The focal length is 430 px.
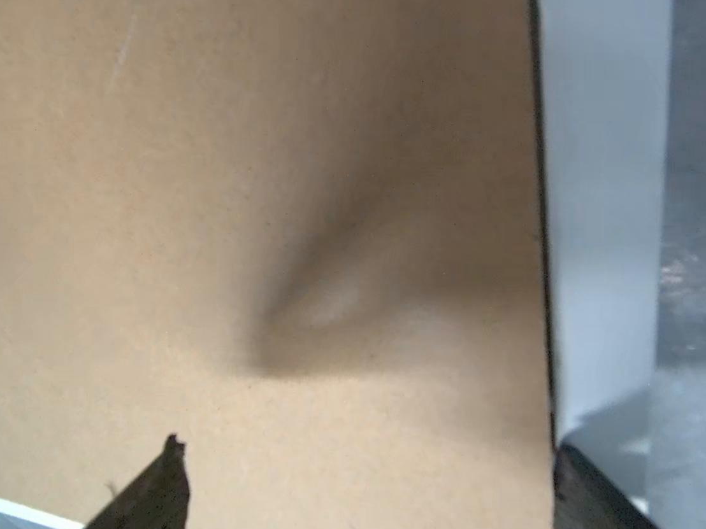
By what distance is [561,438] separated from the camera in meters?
0.090

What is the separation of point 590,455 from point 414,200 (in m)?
0.064

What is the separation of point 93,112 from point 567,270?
0.343ft

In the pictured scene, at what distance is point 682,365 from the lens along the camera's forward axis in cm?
10.2

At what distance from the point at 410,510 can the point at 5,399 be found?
0.155 m

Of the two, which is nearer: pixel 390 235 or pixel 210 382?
pixel 390 235

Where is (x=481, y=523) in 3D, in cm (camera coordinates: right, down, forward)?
(3.2, 6.0, 11.0)

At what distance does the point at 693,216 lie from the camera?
3.43 inches

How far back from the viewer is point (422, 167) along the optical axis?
0.078m

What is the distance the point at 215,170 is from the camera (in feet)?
0.298

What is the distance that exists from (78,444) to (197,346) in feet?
0.278

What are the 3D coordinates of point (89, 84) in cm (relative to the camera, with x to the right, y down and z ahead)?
(-5.7, -3.7, 9.1)

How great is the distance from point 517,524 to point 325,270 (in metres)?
0.074

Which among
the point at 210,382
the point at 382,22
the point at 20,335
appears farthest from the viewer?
the point at 20,335

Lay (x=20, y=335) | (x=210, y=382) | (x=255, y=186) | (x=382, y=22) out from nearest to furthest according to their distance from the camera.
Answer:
(x=382, y=22), (x=255, y=186), (x=210, y=382), (x=20, y=335)

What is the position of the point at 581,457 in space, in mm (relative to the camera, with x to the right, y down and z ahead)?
(47, 36, 89)

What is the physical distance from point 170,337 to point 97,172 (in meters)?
0.044

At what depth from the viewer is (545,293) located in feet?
0.266

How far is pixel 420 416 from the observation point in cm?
10.2

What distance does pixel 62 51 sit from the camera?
3.53 inches

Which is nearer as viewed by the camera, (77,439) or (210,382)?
(210,382)

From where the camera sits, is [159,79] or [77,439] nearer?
[159,79]

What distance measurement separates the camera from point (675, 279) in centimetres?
9.4
